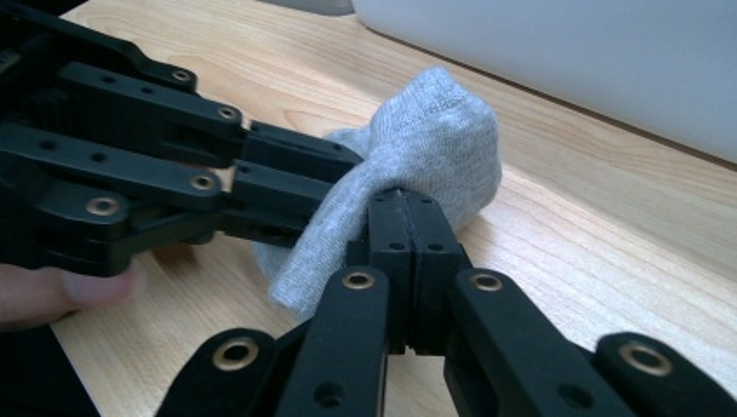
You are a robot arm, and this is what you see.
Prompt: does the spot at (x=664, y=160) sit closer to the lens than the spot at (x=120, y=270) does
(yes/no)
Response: no

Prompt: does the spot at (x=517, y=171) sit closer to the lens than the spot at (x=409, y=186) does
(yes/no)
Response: no

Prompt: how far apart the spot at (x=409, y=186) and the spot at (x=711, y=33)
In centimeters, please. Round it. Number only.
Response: 10

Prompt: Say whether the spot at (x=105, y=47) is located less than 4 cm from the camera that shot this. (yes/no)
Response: no

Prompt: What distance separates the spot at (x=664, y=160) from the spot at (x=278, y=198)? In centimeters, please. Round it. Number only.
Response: 14

